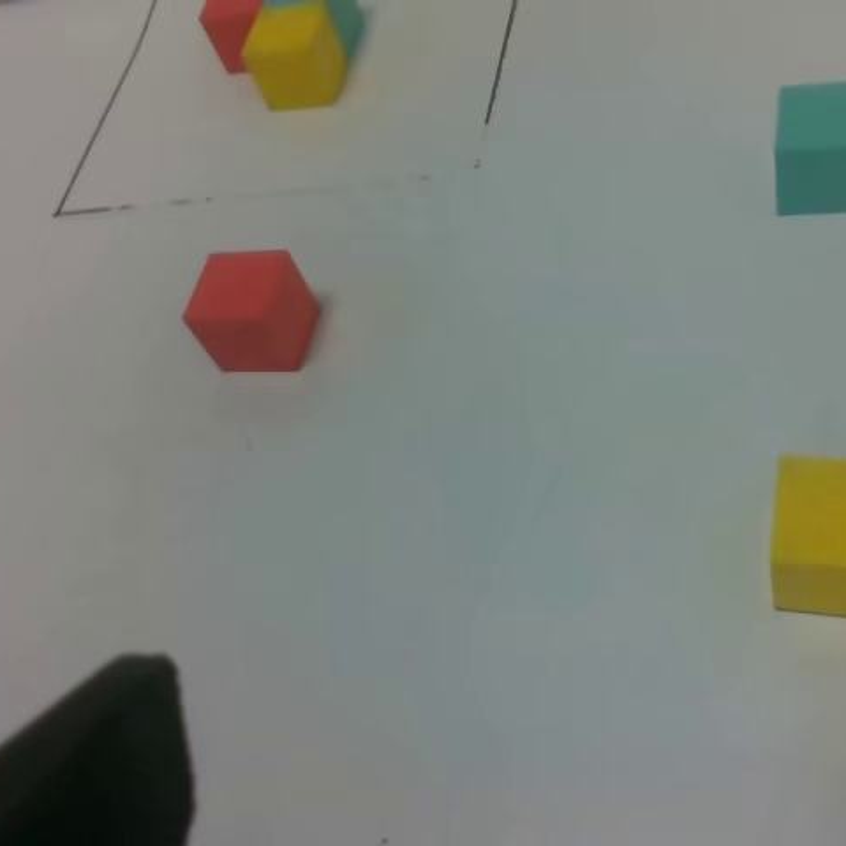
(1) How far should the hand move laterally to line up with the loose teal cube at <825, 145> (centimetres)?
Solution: Right: 13.5 cm
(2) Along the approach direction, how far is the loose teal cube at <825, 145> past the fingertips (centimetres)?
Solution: 35.5 cm
